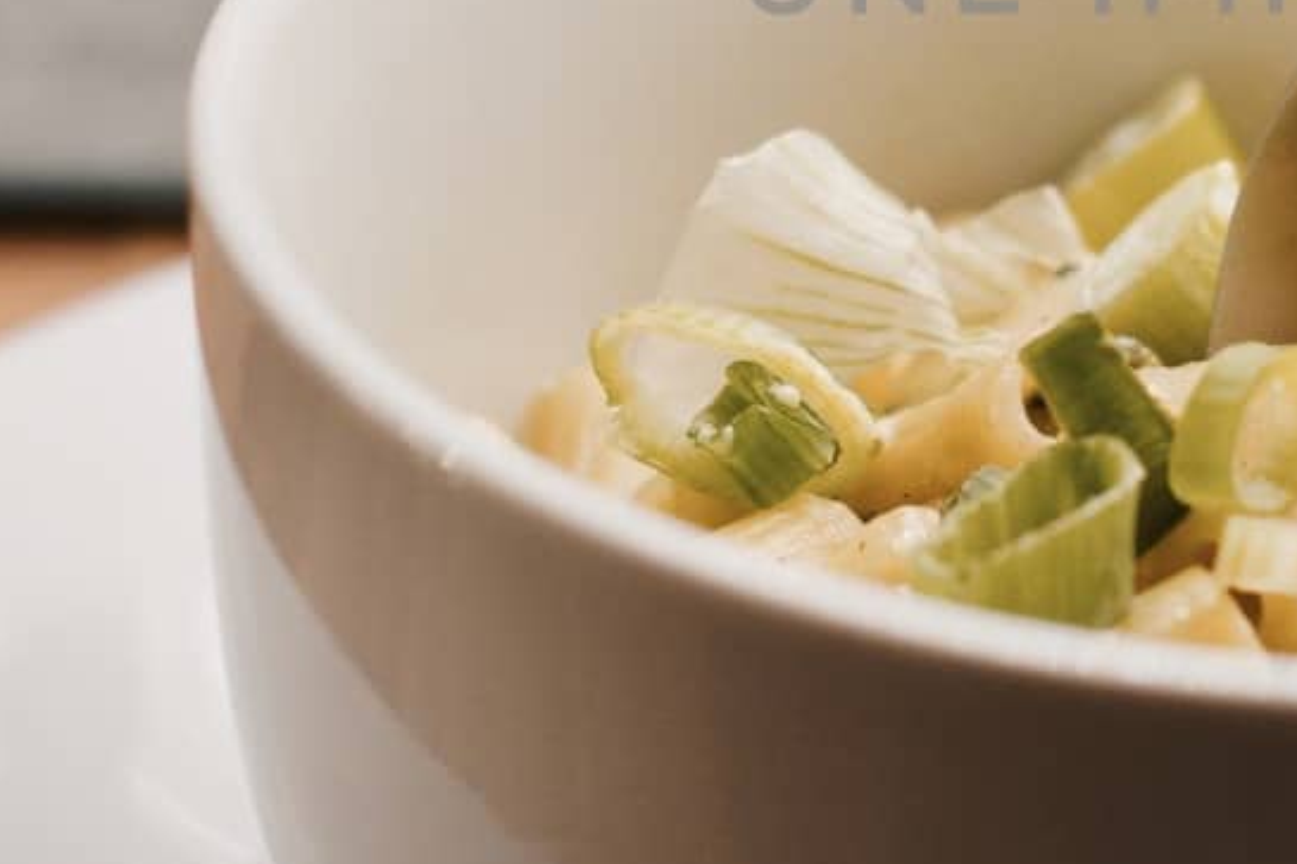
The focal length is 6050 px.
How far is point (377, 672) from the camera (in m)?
0.329
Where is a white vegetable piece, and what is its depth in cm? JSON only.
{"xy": [822, 265], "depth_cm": 39.6}
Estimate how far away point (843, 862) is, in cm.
31.3
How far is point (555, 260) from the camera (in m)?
0.400
